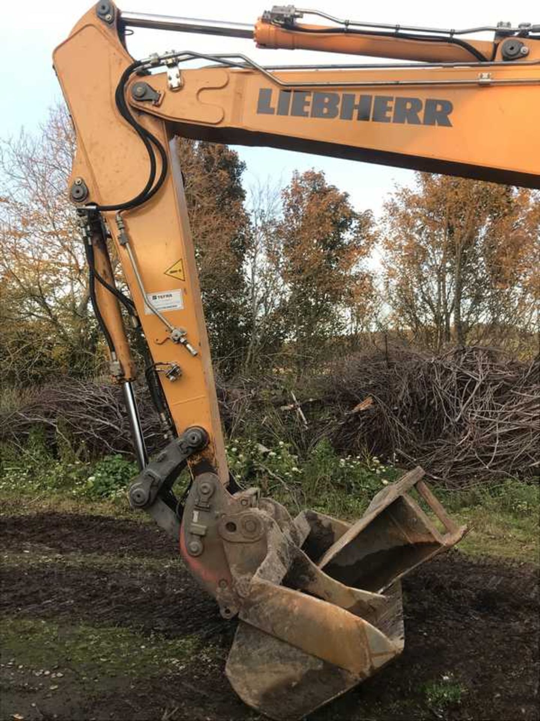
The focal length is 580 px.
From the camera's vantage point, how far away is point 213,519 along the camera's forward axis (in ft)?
9.86

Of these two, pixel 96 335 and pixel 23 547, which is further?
pixel 96 335

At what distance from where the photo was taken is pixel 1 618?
3.67 metres

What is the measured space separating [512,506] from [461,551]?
1590mm

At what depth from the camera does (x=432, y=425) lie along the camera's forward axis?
7.39 metres

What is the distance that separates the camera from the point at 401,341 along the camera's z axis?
1014 centimetres

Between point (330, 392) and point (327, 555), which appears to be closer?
point (327, 555)

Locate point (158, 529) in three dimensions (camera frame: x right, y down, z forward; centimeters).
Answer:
(-109, 164, 564)

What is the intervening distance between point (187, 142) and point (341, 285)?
615 centimetres

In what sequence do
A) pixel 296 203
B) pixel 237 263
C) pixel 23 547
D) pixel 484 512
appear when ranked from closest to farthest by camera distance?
pixel 23 547, pixel 484 512, pixel 237 263, pixel 296 203

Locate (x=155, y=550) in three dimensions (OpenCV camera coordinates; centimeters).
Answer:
(-99, 164, 503)

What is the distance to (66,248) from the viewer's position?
1316cm

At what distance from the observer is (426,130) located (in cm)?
294

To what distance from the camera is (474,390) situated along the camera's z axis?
7332mm

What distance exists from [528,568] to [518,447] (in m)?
2.60

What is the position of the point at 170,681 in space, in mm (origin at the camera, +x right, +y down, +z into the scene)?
(-507, 1630, 2957)

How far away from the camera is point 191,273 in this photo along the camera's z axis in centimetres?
327

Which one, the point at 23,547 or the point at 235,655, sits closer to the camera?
the point at 235,655

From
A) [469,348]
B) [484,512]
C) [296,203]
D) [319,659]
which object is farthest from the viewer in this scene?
[296,203]

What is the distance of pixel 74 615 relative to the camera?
3711mm

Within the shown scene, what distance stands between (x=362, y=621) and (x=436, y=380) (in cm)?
552

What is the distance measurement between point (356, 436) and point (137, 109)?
5.28m

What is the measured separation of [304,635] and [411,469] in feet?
16.5
